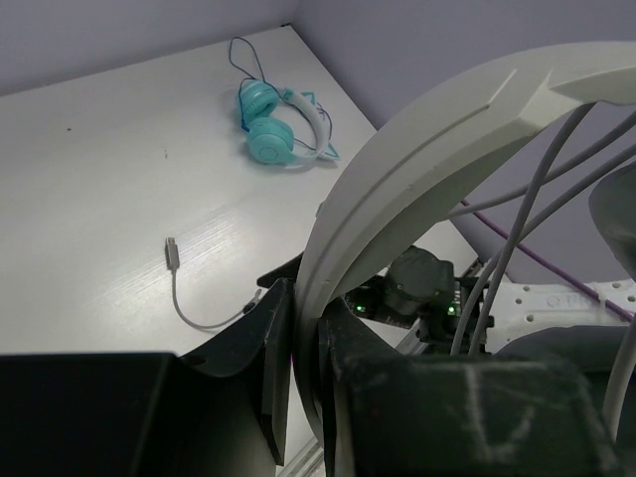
As far as I can tell, the spot at <550, 449> is 30 mm from the camera.
As far as I can tell, the spot at <195, 238> is 623 mm from the camera.
As far as I can tell, the spot at <332, 267> is 100 mm from the camera.
As far as I can tell, the spot at <261, 336> is 89 mm from the camera.
As far as I can tell, the spot at <128, 97> is 671 mm from the camera.
As far as I can tell, the spot at <604, 248> is 681 mm from the camera.
